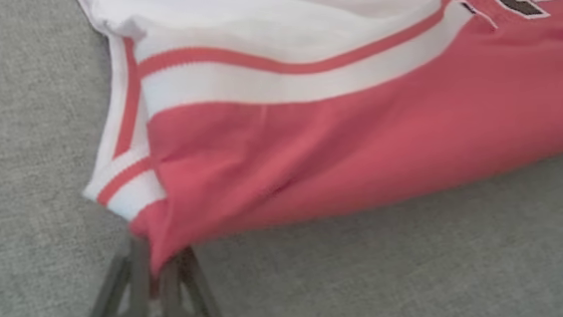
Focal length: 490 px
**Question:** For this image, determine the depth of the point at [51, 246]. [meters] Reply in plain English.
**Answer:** The point at [51, 246] has a depth from the camera of 0.111 meters.

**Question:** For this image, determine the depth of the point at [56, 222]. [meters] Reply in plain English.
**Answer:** The point at [56, 222] has a depth from the camera of 0.115 meters.

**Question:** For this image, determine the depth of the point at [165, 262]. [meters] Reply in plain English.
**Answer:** The point at [165, 262] has a depth from the camera of 0.089 meters.

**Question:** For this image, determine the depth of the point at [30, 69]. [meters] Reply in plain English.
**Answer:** The point at [30, 69] has a depth from the camera of 0.143 meters.

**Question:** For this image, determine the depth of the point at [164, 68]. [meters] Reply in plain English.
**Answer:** The point at [164, 68] has a depth from the camera of 0.105 meters.

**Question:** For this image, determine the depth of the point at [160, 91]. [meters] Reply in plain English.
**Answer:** The point at [160, 91] has a depth from the camera of 0.103 meters.

